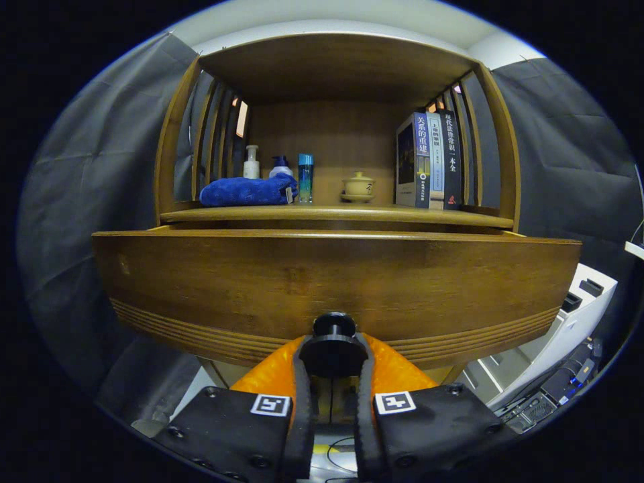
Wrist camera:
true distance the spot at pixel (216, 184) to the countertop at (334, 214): 27.3 cm
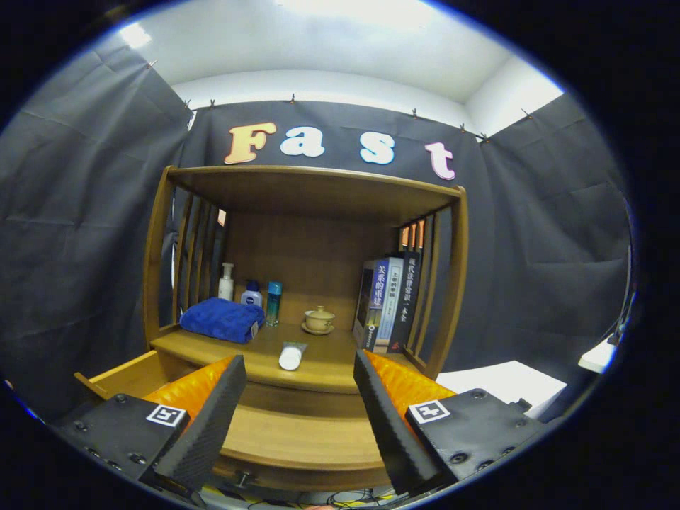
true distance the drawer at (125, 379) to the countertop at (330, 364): 41.9 cm
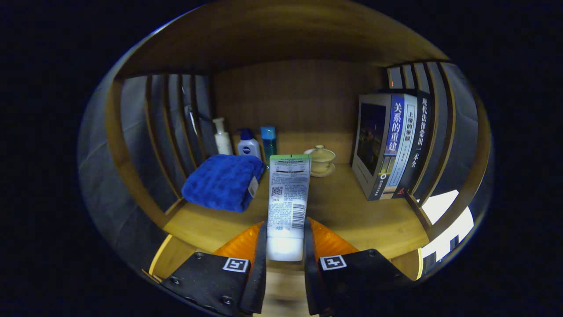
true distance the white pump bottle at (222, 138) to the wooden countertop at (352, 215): 43.4 cm
